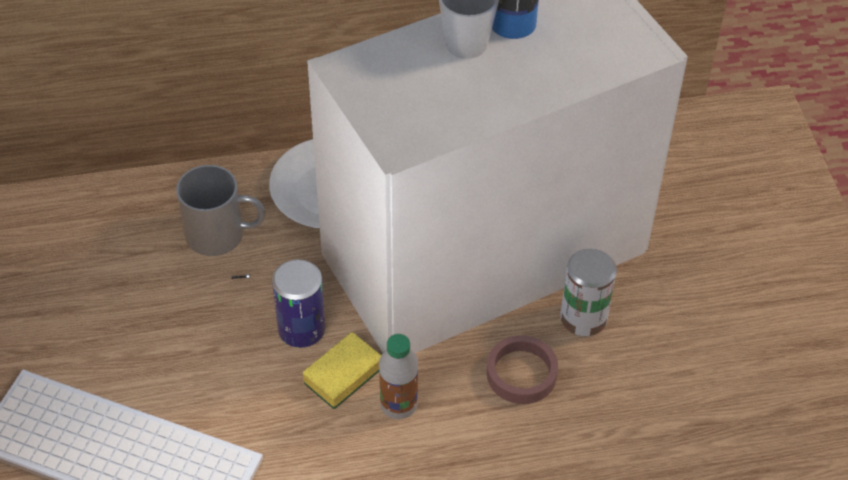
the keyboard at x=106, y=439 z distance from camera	1.92 meters
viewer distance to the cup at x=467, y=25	1.78 meters
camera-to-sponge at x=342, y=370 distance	1.98 meters
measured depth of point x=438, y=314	1.99 meters
